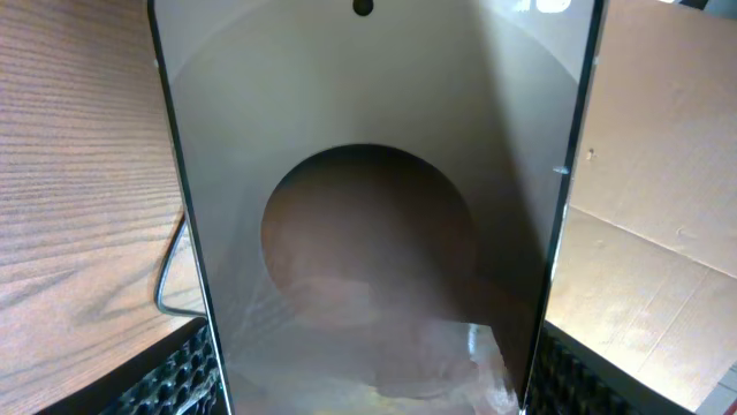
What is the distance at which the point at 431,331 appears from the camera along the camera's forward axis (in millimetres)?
87

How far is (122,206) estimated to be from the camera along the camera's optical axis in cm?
25.0

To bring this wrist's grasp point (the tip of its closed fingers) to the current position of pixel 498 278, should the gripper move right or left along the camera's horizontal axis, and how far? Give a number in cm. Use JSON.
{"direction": "right", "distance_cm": 2.8}

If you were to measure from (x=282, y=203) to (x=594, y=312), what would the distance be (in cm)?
88.7

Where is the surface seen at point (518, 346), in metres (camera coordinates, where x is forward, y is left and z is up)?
(0.085, -0.034, -0.032)

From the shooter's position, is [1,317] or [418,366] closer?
[418,366]

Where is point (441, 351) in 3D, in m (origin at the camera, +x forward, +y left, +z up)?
(0.089, -0.017, -0.034)

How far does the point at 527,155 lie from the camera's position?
6.9 cm

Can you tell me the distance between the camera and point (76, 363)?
277 millimetres

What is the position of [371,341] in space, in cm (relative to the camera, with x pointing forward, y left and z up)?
(9.0, 0.0, -3.2)

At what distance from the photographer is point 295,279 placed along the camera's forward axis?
0.08m

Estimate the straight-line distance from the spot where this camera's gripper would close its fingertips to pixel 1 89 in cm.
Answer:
19.7

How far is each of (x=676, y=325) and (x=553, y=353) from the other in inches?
34.62

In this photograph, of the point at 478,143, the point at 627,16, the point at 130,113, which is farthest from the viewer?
the point at 627,16

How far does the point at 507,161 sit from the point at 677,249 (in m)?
0.86

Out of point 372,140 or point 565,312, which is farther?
point 565,312

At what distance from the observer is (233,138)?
2.85 inches

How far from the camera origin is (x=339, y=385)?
0.10 m

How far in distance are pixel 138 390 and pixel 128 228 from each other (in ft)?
0.78

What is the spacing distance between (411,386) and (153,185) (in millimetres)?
246

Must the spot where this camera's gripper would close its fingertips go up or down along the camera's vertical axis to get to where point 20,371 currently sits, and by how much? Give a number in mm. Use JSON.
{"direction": "down", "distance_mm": 72}

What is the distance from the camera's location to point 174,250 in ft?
1.04

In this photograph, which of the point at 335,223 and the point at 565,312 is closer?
the point at 335,223

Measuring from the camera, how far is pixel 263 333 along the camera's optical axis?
0.296 feet

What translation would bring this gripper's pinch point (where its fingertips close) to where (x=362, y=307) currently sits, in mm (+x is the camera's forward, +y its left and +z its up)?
(-9, 1, 11)

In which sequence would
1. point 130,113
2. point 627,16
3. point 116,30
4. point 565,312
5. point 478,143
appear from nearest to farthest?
point 478,143
point 116,30
point 130,113
point 627,16
point 565,312

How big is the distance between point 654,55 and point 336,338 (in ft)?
2.81
